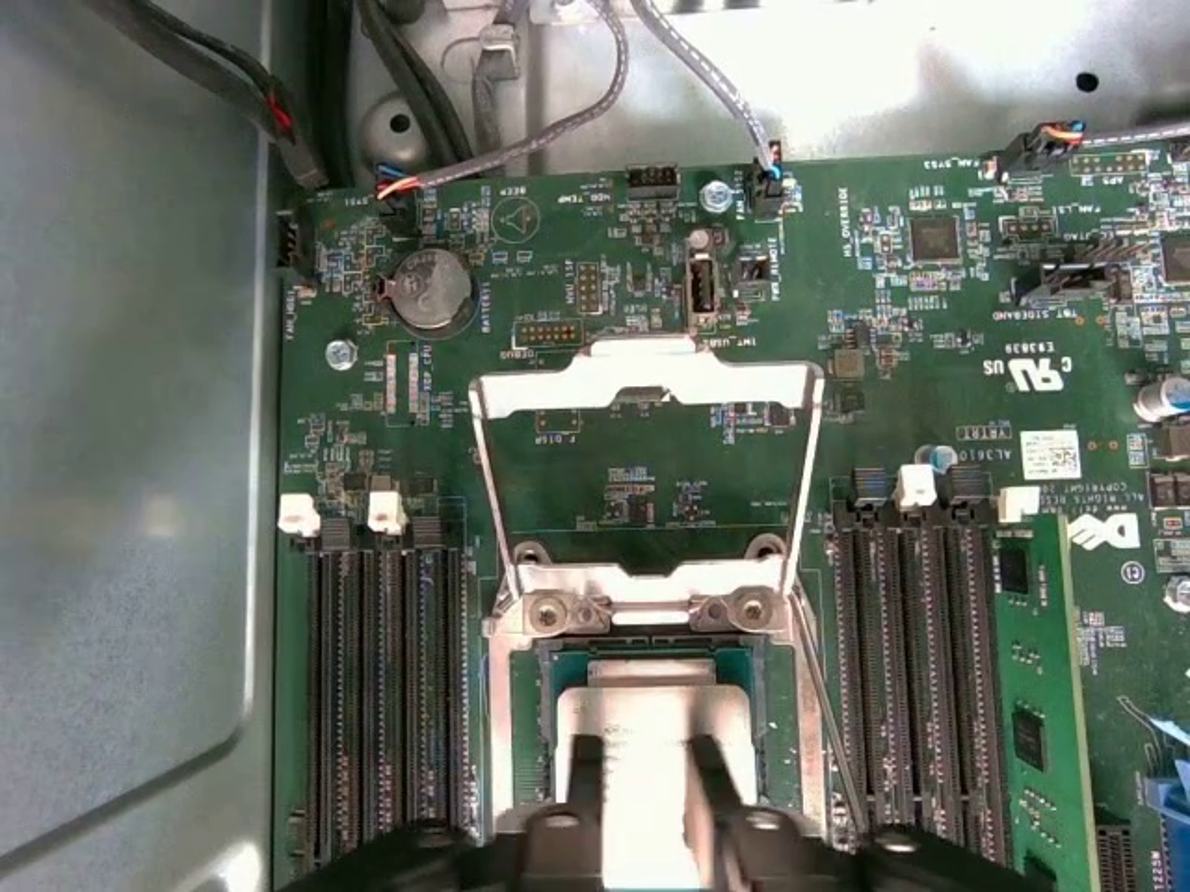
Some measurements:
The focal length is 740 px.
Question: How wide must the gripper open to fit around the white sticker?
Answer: About 1.3 cm.

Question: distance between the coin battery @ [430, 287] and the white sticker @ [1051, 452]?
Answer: Straight line: 15.2 cm.

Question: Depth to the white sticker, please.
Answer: It's 17.0 cm away.

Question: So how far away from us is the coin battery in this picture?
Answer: I'd say 17.8 cm.

